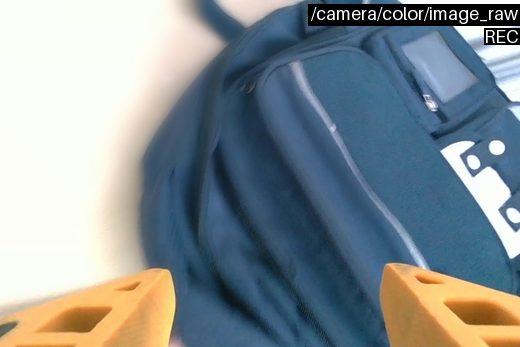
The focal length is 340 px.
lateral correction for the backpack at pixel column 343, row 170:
right
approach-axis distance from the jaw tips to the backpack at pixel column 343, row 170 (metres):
0.123
